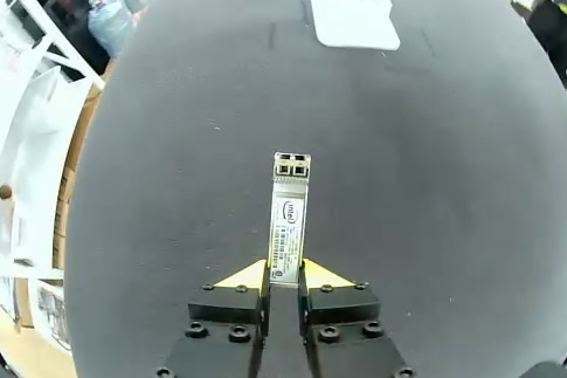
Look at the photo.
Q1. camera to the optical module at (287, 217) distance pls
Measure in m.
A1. Roughly 0.097 m.

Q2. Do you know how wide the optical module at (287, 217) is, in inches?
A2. The optical module at (287, 217): about 0.5 in.

